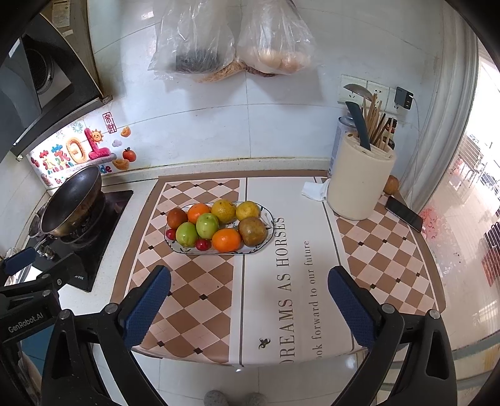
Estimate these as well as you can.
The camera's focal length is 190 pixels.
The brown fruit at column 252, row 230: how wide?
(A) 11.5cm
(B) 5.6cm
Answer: B
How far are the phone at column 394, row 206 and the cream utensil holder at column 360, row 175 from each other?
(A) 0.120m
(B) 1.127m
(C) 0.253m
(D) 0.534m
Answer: C
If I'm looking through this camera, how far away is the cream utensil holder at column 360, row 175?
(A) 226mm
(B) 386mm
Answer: B
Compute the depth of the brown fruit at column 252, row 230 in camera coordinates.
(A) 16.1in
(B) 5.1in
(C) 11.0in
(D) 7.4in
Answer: A
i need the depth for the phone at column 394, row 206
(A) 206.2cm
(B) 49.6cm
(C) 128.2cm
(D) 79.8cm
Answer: B
